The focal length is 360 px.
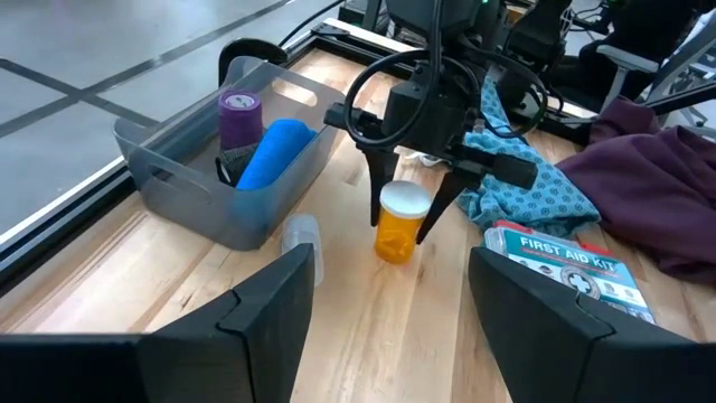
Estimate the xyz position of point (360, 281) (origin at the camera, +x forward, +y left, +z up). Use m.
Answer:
(0.327, 0.000, -0.069)

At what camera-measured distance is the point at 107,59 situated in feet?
6.37

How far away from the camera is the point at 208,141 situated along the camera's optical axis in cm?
39.9

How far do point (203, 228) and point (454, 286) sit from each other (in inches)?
9.26

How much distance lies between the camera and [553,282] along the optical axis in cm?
8.1

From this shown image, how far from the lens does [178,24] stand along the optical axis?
2.41 m

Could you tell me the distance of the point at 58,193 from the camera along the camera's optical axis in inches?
51.30

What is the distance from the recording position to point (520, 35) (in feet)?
1.82

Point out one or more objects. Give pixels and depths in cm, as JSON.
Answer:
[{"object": "purple roll", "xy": [238, 115], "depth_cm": 37.8}, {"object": "blue roll", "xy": [274, 151], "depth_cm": 32.3}, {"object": "orange bottle", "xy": [398, 224], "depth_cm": 31.6}, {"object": "grey bin", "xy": [190, 184], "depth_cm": 27.1}]

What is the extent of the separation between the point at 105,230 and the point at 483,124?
430 mm

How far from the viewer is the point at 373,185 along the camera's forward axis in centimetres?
33.1

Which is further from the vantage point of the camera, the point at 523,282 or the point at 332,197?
the point at 332,197

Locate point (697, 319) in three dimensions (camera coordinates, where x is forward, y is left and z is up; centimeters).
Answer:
(38.9, -36.6, -12.5)

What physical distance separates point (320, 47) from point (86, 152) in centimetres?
132.1

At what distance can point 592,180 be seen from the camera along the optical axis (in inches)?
18.25

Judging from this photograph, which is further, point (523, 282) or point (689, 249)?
point (689, 249)

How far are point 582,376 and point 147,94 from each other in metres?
2.16
